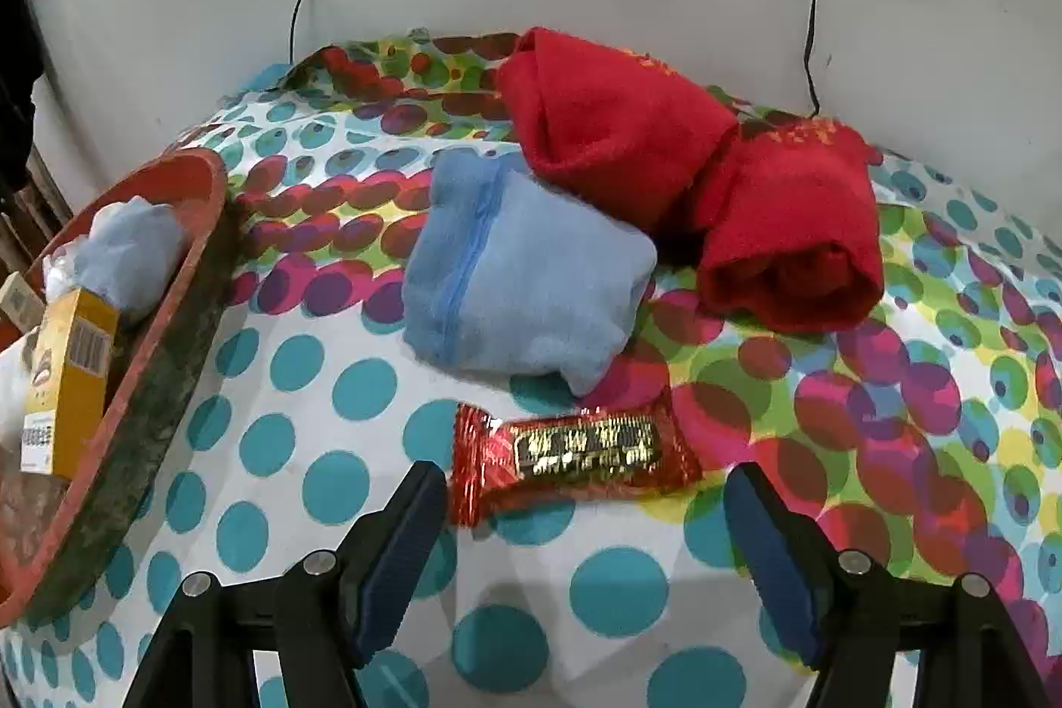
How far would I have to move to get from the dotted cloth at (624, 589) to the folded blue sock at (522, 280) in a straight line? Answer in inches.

3.3 inches.

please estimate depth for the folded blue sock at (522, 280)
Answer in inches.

4.6 inches.

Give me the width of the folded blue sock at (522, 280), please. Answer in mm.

65 millimeters.

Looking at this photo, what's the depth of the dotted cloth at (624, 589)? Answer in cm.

10.6 centimeters.

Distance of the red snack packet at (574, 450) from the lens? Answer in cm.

11.3 centimeters.

